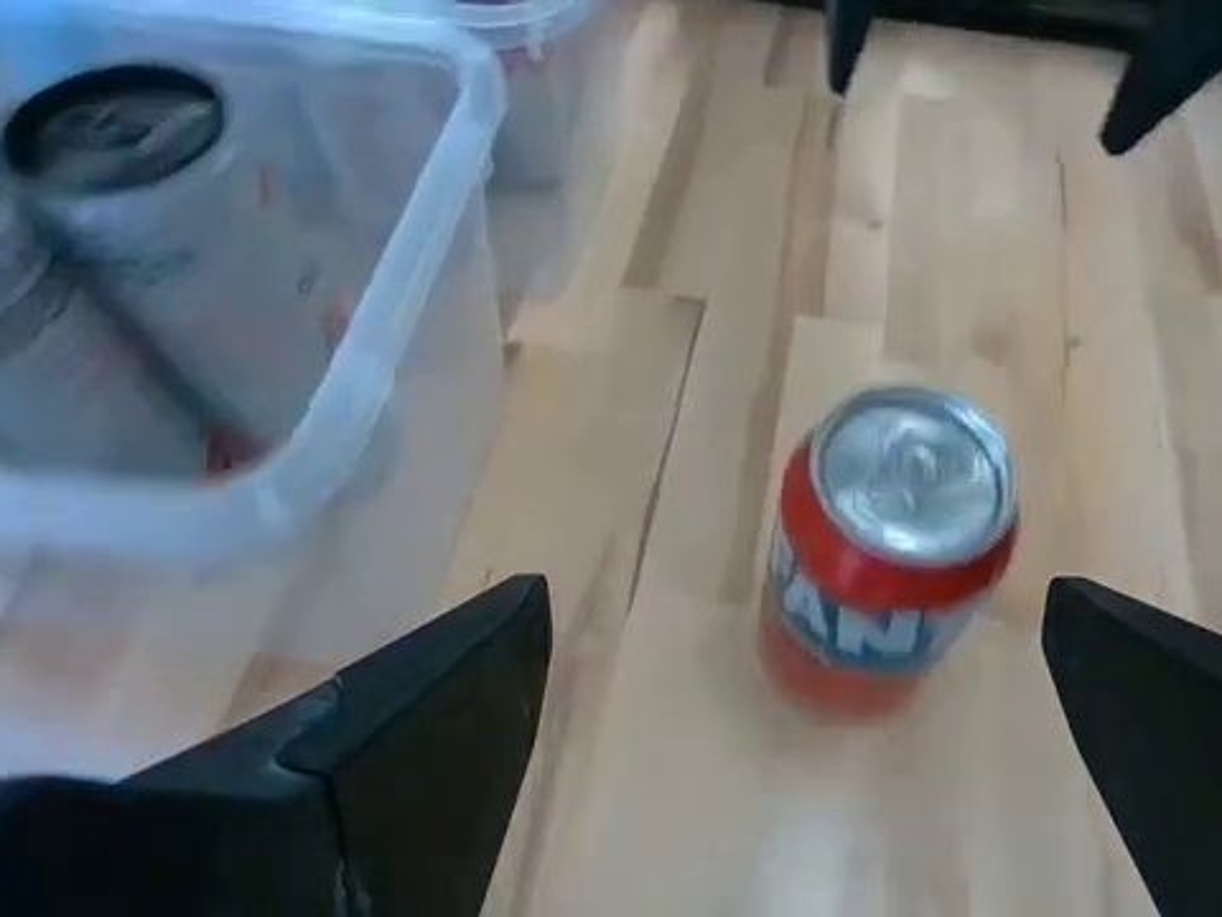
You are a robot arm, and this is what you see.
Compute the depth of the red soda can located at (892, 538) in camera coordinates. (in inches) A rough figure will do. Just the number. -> 8
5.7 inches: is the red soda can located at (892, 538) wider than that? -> no
